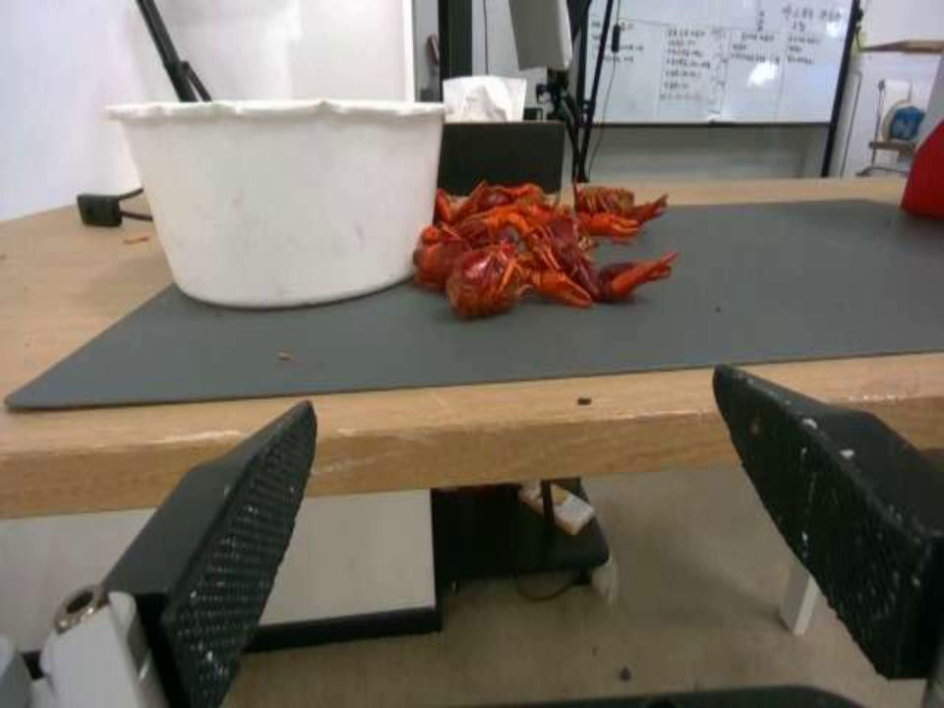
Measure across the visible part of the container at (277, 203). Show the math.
True size ≈ 17.8 cm
Edges: (150, 206), (432, 201)
Size in the image = √((432 - 150)² + (206 - 201)²) = 282 px
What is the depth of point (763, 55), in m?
2.53
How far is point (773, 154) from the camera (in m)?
2.97
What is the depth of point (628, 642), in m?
1.07
